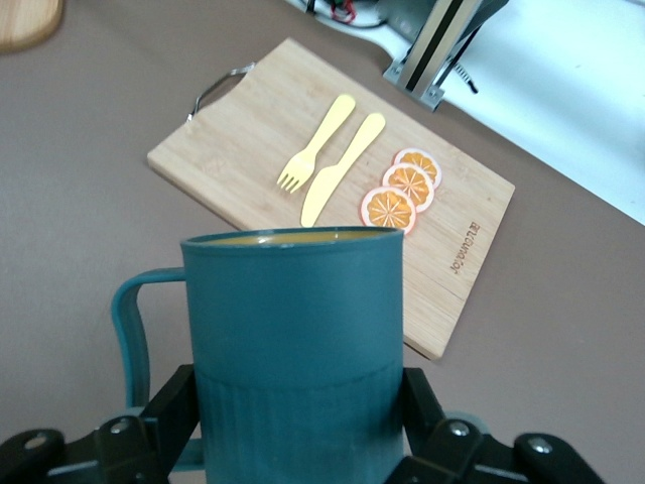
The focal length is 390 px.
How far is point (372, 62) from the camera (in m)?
0.51
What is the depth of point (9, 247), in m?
0.32
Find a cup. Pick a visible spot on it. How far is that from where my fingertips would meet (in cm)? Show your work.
Where the fingertips would meet: pixel (301, 394), depth ~ 16.4 cm
Cup: pixel (296, 308), depth ~ 11.1 cm
Forward = object depth - fingertip depth = 11.1 - 16.4 = -5.3 cm
Right of the fingertips ~ 0.2 cm
Down from the fingertips ~ -4.5 cm
Distance = sqrt(forward**2 + right**2 + down**2) = sqrt((-5.3)**2 + 0.2**2 + (-4.5)**2) = 7.0 cm
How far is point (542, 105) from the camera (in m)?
0.58
